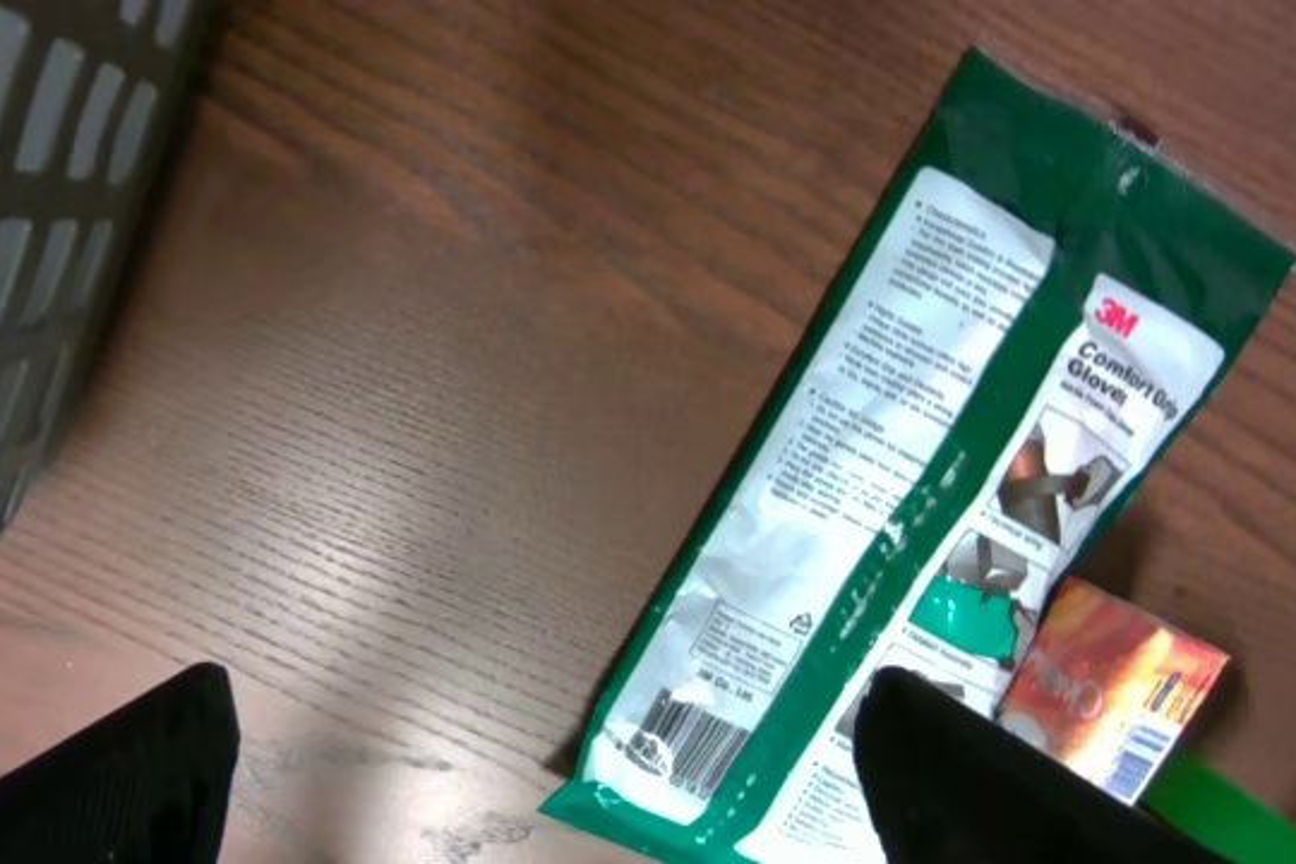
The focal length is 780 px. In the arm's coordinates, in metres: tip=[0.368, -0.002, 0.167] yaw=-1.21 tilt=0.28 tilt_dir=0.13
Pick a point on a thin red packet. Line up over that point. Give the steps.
Thin red packet: at (1114, 682)
Where the gripper would land: (504, 439)
Error right in the picture ≈ 0.191 m
Error up in the picture ≈ -0.069 m
Picture right, in the arm's axes = (cos(yaw), sin(yaw)) = (cos(-1.21), sin(-1.21)) = (0.353, -0.936)
Picture up, in the arm's axes = (-sin(yaw), cos(yaw)) = (0.936, 0.353)
Move = error right * picture right + error up * picture up = 0.191 * (0.353, -0.936) + (-0.069) * (0.936, 0.353) = (0.003, -0.203) m
Goal = tip + move = (0.368, -0.002) + (0.003, -0.203) = (0.371, -0.205) m
Distance to move = sqrt(0.003^2 + (-0.203)^2) = 0.203 m
Lined up to begin with (within 0.02 m)? 0.203 >= 0.02, so no
